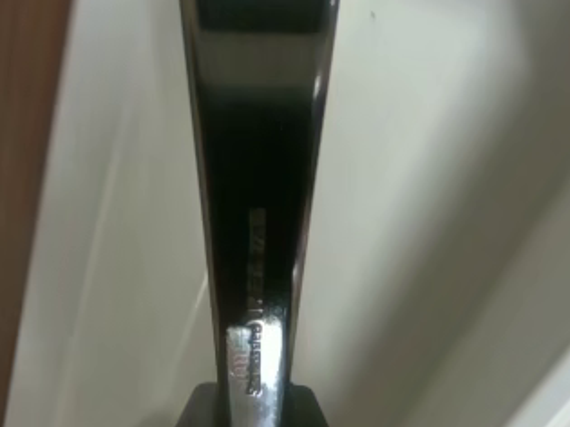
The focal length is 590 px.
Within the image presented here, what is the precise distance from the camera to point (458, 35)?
0.13 meters

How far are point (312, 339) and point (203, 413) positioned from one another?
0.10m

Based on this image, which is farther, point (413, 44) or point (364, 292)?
point (364, 292)

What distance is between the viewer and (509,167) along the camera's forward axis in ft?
0.45

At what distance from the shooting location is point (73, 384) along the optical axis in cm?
17.4

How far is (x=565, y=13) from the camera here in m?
0.12

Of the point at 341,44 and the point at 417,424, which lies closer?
the point at 341,44

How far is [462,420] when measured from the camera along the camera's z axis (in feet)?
0.53

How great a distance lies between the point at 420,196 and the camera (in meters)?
0.15

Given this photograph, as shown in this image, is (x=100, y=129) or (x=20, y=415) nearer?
(x=100, y=129)

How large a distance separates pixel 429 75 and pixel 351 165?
30 millimetres

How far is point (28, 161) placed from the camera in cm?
21.9

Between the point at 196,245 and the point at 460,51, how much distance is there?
0.314 ft

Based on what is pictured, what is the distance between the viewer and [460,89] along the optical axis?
136mm

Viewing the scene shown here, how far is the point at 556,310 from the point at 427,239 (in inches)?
1.30

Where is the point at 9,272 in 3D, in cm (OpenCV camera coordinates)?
(-11.9, 2.6, 24.8)

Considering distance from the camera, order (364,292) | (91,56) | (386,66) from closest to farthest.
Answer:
1. (91,56)
2. (386,66)
3. (364,292)

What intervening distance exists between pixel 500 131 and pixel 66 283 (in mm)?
114

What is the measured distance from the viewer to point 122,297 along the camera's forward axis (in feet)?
0.55

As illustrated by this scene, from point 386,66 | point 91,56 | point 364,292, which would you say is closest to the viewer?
point 91,56

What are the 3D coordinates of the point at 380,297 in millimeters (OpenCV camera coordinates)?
(26, 23, 162)

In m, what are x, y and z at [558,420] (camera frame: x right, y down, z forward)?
(0.067, 0.051, 0.149)

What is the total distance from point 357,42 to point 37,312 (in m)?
0.11
